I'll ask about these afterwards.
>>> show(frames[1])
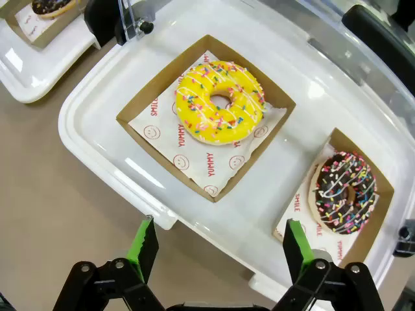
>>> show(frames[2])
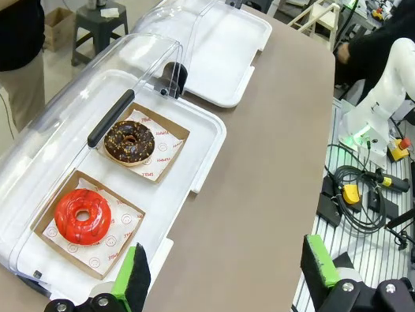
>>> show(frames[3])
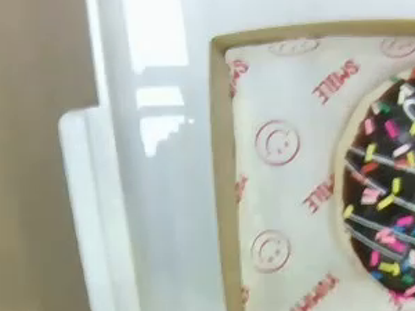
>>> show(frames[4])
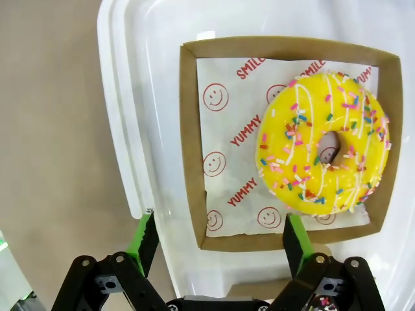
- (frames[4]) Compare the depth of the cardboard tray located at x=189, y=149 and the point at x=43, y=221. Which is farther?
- The point at x=43, y=221
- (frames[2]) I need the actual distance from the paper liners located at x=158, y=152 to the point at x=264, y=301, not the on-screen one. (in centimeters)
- About 33.1 cm
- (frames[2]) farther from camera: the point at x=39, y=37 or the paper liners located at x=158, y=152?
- The point at x=39, y=37
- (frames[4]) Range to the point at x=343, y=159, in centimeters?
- About 13.1 cm
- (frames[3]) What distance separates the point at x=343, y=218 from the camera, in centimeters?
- About 17.7 cm
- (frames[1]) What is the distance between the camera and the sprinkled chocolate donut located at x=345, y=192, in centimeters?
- About 22.2 cm
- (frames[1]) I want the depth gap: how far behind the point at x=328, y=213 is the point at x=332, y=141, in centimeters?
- About 3.5 cm
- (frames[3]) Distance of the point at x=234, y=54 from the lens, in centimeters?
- About 19.0 cm
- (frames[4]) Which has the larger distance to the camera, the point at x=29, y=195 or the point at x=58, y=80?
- The point at x=29, y=195
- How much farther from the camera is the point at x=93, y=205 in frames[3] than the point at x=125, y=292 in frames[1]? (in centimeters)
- 10.2 cm
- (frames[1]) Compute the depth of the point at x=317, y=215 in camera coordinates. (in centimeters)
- About 23.4 cm
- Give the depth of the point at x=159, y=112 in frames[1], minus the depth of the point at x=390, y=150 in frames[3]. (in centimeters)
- 8.7 cm
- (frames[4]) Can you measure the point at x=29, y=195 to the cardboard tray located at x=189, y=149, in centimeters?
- About 19.9 cm
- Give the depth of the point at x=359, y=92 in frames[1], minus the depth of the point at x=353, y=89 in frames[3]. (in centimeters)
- 8.8 cm
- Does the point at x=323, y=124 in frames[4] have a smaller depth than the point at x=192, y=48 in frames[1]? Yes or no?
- Yes
